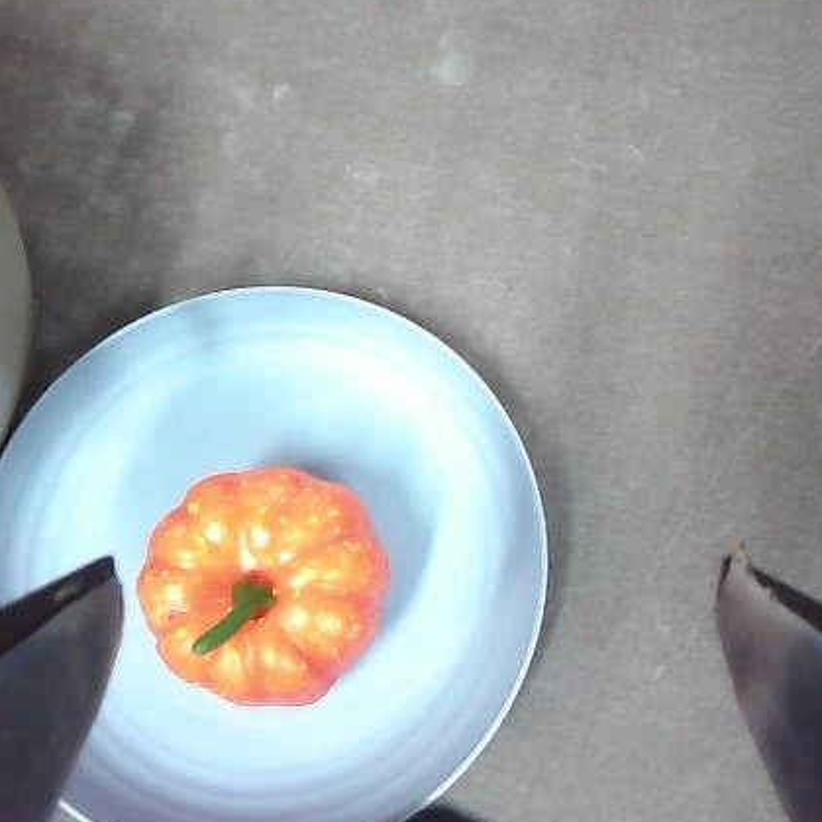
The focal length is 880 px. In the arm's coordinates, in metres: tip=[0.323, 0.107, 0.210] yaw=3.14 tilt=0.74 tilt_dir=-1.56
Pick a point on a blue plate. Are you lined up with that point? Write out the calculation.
Blue plate: at (252, 377)
Spot straight below the gripper: (422, 676)
Offset right in the picture ~ -0.067 m
Offset up in the picture ~ 0.112 m
Picture right, in the arm's axes = (cos(yaw), sin(yaw)) = (cos(3.14), sin(3.14)) = (-1.000, 0.002)
Picture up, in the arm's axes = (-sin(yaw), cos(yaw)) = (-0.002, -1.000)
Move = offset right * picture right + offset up * picture up = -0.067 * (-1.000, 0.002) + 0.112 * (-0.002, -1.000) = (0.067, -0.112) m
Target = tip + move = (0.323, 0.107) + (0.067, -0.112) = (0.390, -0.005) m
Distance to move = sqrt(0.067**2 + (-0.112)**2) = 0.131 m
Lined up (within 0.02 m)? 0.131 >= 0.02, so no
